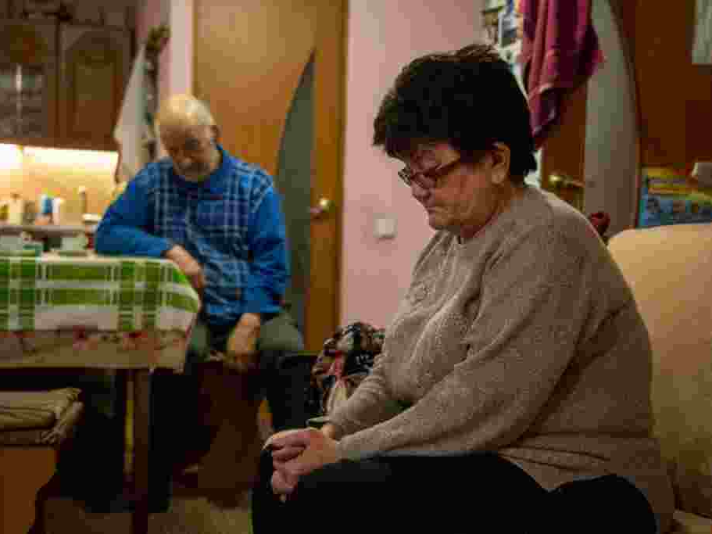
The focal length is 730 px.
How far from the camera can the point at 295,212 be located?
11.3ft

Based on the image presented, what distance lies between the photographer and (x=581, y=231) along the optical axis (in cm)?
105

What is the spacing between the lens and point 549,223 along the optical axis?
3.39 feet

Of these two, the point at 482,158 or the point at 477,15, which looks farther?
the point at 477,15

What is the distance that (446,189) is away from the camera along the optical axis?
113 cm

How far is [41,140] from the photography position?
16.0 feet

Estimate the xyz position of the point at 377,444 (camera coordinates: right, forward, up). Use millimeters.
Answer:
(31, 1027, -248)

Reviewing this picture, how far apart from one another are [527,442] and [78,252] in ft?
4.63

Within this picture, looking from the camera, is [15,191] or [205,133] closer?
[205,133]

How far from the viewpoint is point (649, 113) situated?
204 cm

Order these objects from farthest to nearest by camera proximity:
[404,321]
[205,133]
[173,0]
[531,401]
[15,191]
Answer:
[15,191] → [173,0] → [205,133] → [404,321] → [531,401]

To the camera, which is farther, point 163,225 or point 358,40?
point 358,40

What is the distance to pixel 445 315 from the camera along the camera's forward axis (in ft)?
3.69

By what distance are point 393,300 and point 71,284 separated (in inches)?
78.1

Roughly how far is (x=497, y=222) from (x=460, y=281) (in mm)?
112

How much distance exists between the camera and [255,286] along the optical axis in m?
2.51

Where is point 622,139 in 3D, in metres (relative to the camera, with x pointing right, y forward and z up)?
(1.03, 2.86, 0.49)

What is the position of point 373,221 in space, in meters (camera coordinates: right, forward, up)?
(0.08, 3.50, 0.22)

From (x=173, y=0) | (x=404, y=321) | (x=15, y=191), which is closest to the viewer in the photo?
(x=404, y=321)

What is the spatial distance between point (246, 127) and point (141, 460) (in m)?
1.86

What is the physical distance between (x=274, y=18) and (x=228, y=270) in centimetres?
147

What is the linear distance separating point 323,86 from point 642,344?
2618 millimetres

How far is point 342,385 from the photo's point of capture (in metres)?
1.44
